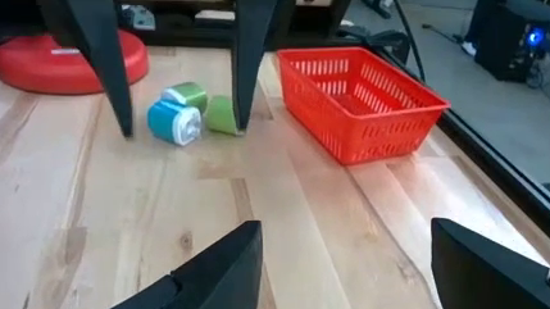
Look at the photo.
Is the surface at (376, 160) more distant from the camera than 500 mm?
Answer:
no
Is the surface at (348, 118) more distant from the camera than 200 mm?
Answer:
yes
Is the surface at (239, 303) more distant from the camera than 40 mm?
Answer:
yes
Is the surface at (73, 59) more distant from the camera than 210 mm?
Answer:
yes
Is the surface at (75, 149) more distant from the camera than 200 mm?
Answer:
yes
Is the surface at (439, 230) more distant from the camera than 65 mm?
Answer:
yes
